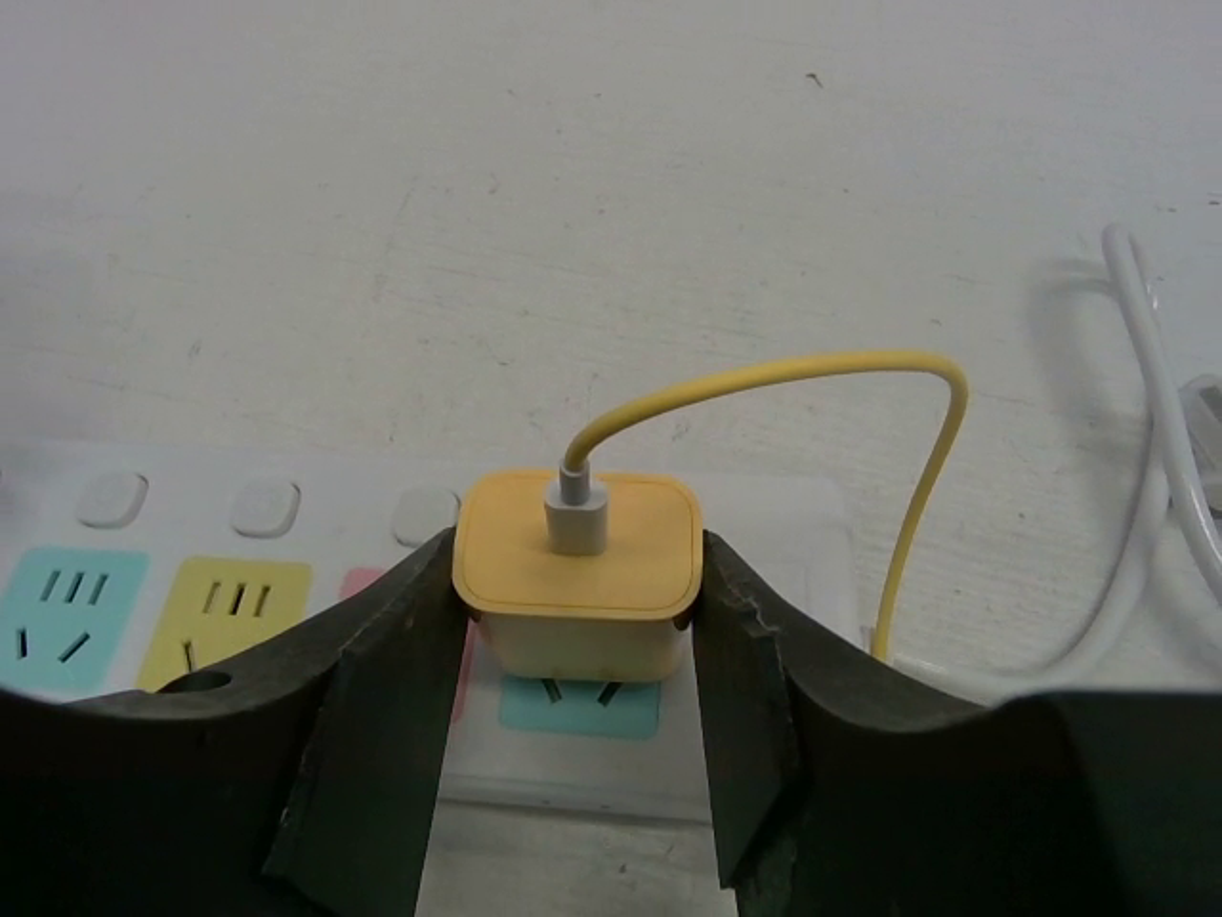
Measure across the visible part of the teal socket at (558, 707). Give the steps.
Real size ≈ 3.4 cm
Endpoints: (501, 705), (659, 712)
Apparent size = √((659 − 501)² + (712 − 705)²) = 158 px
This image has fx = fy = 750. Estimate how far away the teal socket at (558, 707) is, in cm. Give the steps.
Distance = focal length × real size ÷ apparent size = 750 × 3.4 ÷ 158 = 16.1 cm
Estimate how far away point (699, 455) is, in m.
0.214
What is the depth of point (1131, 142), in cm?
26.5
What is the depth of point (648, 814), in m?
0.163
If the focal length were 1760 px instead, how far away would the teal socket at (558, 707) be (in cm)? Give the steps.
Distance = focal length × real size ÷ apparent size = 1760 × 3.4 ÷ 158 = 37.9 cm
